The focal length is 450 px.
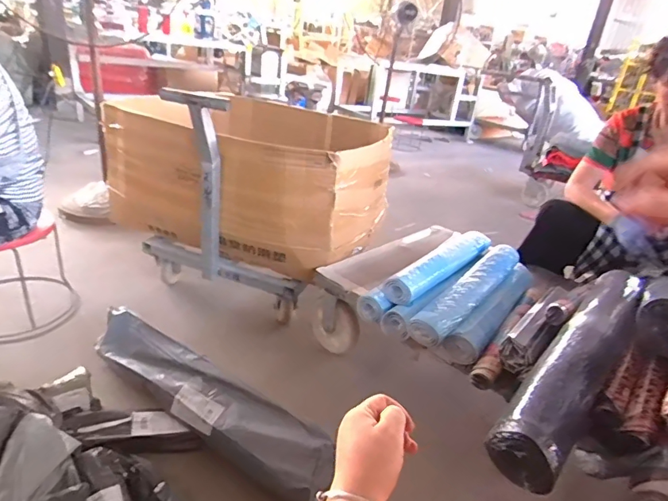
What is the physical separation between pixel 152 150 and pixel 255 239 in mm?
490

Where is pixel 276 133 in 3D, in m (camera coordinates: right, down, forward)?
(-0.295, -0.601, 2.313)

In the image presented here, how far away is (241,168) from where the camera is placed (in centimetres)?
137.6

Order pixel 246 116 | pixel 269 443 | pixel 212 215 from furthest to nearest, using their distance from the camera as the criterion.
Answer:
pixel 246 116 → pixel 212 215 → pixel 269 443

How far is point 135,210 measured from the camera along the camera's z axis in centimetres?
166.9

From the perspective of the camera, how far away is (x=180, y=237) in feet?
5.421

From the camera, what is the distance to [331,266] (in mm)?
1397

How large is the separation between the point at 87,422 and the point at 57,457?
0.738 feet

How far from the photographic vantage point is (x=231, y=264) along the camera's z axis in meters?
1.579

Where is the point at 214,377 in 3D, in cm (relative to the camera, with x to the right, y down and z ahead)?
(-30.1, 32.1, 113.5)

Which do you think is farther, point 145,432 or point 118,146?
point 118,146

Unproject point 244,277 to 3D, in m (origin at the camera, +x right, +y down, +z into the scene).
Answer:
(-0.307, 0.091, 1.543)

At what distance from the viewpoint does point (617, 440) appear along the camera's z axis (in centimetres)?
84.3

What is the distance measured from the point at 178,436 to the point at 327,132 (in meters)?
1.551

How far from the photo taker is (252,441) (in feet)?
3.253

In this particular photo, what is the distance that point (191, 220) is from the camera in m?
1.583

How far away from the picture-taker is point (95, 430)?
104.4 cm

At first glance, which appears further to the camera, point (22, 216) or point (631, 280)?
point (22, 216)

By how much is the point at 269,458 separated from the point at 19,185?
3.428 ft

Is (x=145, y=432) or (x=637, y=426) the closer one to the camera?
(x=637, y=426)

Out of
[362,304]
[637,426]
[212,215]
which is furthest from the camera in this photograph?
[212,215]

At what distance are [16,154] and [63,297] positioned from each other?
21.09 inches

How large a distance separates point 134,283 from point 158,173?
0.554m
